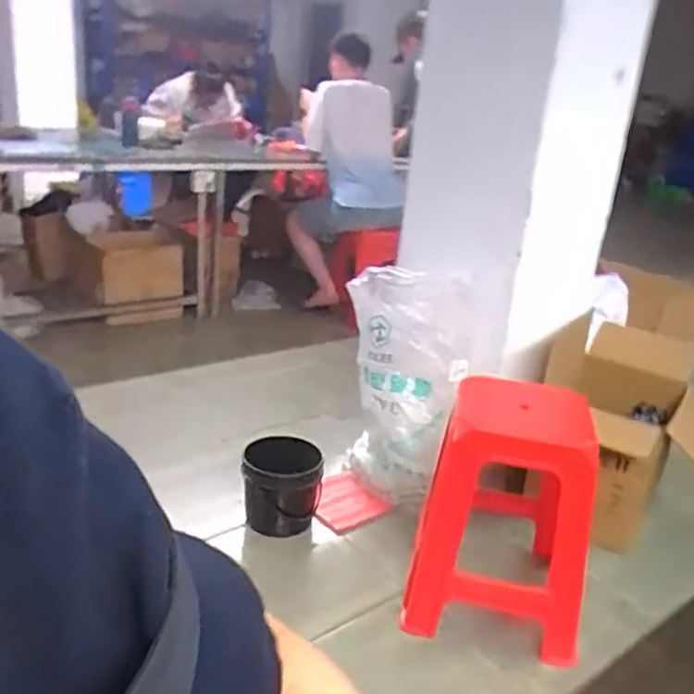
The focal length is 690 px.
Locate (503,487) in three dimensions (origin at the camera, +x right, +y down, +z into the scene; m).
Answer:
(0.369, 0.330, 1.635)

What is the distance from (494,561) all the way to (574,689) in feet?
1.258

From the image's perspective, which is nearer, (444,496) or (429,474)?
(444,496)

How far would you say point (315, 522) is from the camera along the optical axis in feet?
5.688

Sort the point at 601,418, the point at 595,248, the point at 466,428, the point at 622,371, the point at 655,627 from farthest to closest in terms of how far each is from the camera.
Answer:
the point at 595,248 → the point at 622,371 → the point at 601,418 → the point at 655,627 → the point at 466,428

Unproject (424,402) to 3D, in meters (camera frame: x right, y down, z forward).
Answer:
(0.188, 0.136, 1.686)

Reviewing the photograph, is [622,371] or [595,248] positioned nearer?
[622,371]

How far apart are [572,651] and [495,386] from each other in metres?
0.534

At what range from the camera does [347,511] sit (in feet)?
5.828

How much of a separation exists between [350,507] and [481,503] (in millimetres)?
333

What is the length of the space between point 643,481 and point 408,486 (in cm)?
58.0

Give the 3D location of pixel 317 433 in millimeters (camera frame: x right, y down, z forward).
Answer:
(-95, 283, 2276)

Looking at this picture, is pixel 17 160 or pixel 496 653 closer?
pixel 496 653

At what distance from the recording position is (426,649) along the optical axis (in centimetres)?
143.1

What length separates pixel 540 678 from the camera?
4.427 ft

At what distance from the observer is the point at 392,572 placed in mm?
1533

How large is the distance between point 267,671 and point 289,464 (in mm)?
1329

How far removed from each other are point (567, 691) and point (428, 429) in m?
0.618

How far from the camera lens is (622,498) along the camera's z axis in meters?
1.749

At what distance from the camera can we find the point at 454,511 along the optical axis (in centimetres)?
139.0

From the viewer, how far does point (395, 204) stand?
9.167 ft

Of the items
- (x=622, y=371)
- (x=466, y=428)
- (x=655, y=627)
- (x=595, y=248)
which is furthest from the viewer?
(x=595, y=248)

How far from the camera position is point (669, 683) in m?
1.344
